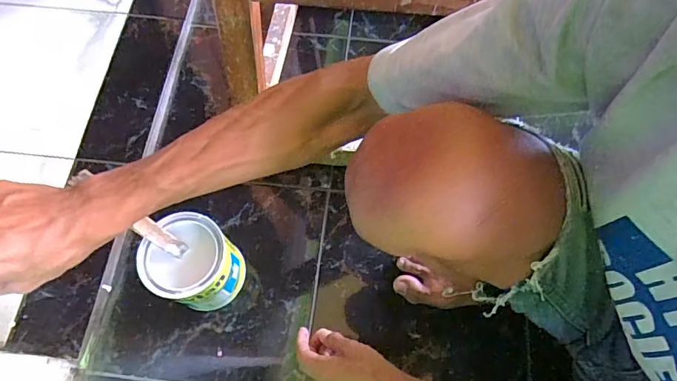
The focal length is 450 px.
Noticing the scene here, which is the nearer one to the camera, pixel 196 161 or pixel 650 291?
pixel 650 291

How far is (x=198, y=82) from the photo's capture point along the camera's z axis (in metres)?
0.779

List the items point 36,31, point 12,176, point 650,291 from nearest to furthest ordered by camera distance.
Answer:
point 650,291
point 12,176
point 36,31

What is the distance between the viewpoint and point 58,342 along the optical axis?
1.986ft

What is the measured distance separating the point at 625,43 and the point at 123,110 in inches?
28.87

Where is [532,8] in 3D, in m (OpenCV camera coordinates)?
(0.112, -0.105, 0.257)

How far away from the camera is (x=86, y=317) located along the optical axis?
62.7 centimetres

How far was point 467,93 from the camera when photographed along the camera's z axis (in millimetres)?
306

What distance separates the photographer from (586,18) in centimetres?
23.0

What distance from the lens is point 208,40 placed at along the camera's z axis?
33.00 inches

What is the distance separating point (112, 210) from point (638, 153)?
0.350 m

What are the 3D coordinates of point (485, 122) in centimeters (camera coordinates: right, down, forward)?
(8.9, -4.1, 26.9)

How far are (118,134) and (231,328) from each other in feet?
1.216

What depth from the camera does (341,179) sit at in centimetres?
71.1

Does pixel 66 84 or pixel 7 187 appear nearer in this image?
pixel 7 187

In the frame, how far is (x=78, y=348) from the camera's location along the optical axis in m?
0.615

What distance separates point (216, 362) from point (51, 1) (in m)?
0.739

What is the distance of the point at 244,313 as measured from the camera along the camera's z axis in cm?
63.4

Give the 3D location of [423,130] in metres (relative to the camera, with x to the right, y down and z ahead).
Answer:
(0.050, -0.035, 0.264)

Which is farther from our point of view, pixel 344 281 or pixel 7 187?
pixel 344 281

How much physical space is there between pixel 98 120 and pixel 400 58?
606 mm

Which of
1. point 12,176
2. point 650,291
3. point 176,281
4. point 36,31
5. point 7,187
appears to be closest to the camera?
point 650,291

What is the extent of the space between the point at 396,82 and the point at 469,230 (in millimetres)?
128
